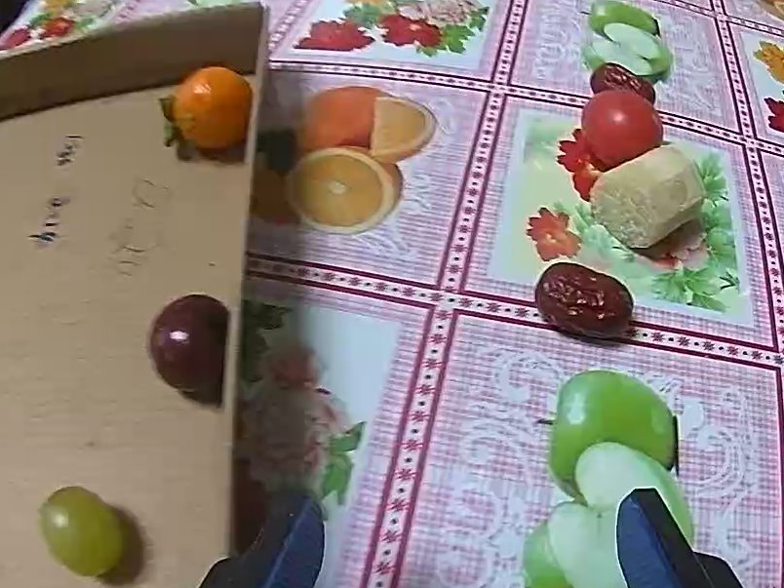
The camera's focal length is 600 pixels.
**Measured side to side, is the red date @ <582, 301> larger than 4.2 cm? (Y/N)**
N.

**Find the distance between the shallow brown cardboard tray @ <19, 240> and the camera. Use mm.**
It's about 196 mm away.

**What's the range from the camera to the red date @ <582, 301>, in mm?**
Maybe 183 mm.

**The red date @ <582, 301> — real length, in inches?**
Maybe 1.2 in.

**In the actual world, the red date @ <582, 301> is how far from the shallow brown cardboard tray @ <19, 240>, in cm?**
Around 22.4 cm, point to point.

